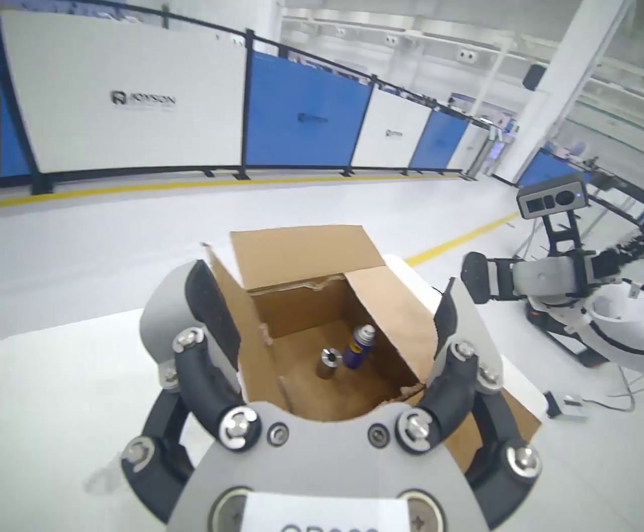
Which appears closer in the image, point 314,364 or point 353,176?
point 314,364

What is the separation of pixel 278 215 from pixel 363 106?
5.723 ft

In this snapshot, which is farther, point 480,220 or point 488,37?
point 488,37

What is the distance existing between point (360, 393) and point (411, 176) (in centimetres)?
424.5

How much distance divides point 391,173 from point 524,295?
4.042 meters

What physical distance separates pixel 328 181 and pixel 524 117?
5.464m

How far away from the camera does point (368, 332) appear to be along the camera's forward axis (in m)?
0.436

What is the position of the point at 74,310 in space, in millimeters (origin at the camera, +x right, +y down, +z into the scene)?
(-1147, 198, 1019)

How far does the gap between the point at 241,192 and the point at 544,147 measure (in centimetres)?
700.0

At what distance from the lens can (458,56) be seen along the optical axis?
554.7cm

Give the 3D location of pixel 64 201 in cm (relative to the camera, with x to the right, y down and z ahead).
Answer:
(-176.0, -43.1, 148.8)

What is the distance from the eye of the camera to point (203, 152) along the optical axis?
2039 mm

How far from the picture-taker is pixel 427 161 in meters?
4.149

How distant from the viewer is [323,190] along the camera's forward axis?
8.792 feet

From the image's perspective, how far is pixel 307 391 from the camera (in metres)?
0.435

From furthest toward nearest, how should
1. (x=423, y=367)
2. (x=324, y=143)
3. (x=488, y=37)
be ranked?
(x=488, y=37), (x=324, y=143), (x=423, y=367)

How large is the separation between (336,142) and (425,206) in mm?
1390

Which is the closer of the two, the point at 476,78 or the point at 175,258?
the point at 175,258

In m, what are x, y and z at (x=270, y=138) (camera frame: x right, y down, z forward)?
(-0.563, -1.257, 2.333)

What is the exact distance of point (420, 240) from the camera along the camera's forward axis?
2.376 meters

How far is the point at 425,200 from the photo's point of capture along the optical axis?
329.9cm

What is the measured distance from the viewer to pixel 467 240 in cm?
265.8

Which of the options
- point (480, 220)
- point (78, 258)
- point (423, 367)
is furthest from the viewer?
point (480, 220)
